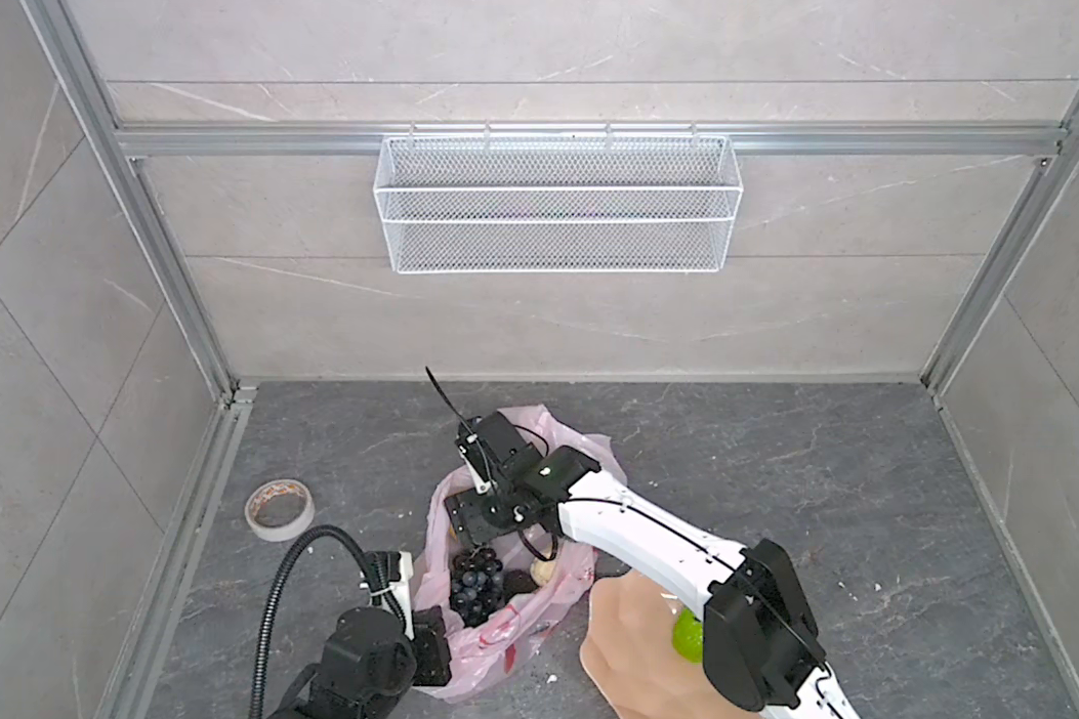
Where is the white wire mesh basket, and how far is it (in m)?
(447, 213), 0.956 m
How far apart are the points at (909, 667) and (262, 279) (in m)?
1.034
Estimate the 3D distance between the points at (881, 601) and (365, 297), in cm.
85.1
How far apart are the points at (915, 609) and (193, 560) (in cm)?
97.8
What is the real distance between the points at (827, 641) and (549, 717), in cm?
36.4
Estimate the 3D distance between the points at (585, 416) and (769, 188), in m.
0.424
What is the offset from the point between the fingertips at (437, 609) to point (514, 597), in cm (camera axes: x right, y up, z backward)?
9.0, 1.6, 1.1
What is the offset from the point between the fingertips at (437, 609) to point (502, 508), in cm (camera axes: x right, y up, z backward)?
7.7, 11.9, 3.2
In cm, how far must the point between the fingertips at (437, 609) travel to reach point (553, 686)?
17.6
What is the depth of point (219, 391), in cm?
124.6
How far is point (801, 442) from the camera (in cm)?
115.4
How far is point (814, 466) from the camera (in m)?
1.123
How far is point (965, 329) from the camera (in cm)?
115.9
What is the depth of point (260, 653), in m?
0.598
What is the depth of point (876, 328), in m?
1.190
